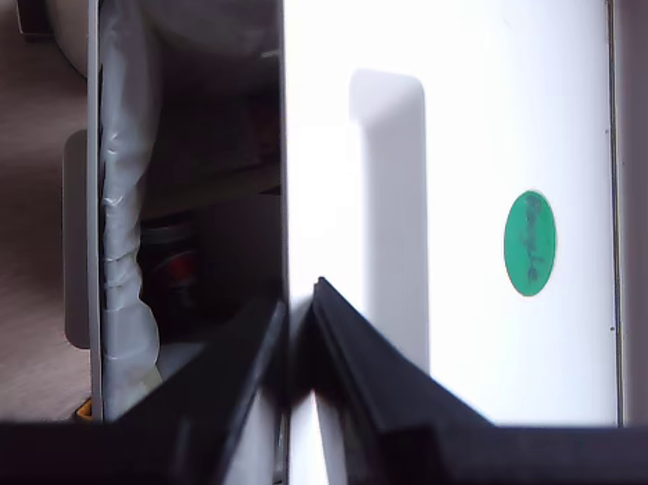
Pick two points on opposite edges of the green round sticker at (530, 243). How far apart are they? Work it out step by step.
Physical size ≈ 3.5 cm
Opposite edges: (530, 190), (530, 295)
Size in the image = 295 − 190 = 105 px
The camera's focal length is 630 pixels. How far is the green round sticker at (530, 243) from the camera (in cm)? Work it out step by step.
Depth = focal length × physical size ÷ size in the image = 630 × 3.5 ÷ 105 = 21.0 cm
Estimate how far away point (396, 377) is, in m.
0.089
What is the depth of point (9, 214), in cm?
86.2
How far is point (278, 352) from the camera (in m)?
0.109
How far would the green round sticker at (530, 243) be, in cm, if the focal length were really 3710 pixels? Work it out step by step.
Depth = focal length × physical size ÷ size in the image = 3710 × 3.5 ÷ 105 = 123.7 cm
